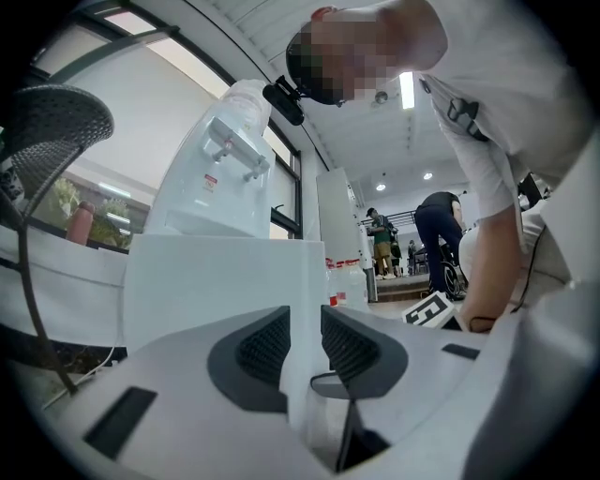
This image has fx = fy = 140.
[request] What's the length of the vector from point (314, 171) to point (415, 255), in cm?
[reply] I'd say 479.9cm.
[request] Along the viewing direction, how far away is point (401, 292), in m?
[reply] The depth is 1.746m.
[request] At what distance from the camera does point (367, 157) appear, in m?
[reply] 2.768m from the camera.
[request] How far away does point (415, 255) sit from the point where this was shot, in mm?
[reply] Roughly 4317mm.
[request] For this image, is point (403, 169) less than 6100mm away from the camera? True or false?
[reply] true
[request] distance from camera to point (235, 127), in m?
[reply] Its depth is about 0.332m.
